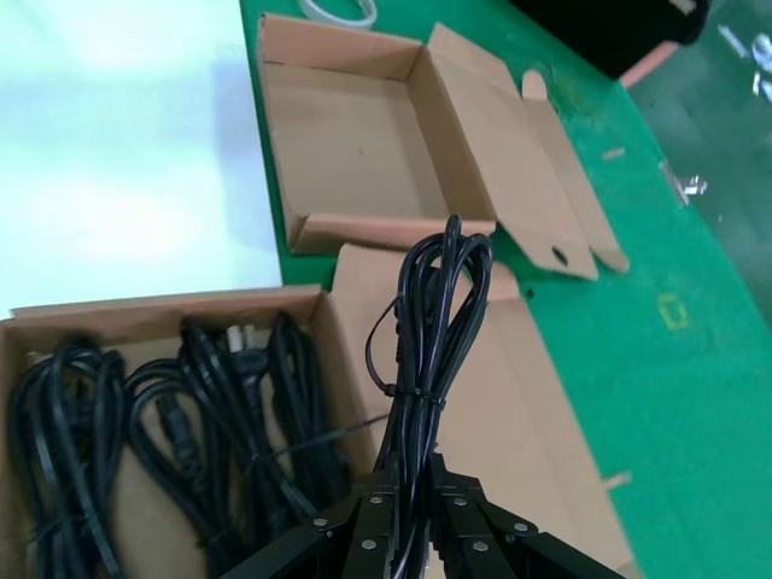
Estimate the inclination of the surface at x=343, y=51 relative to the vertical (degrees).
Roughly 2 deg
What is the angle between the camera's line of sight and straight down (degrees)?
Roughly 35 deg
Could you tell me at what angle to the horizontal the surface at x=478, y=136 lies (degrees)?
Roughly 16 deg
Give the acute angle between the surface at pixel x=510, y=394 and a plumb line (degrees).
Roughly 77 deg
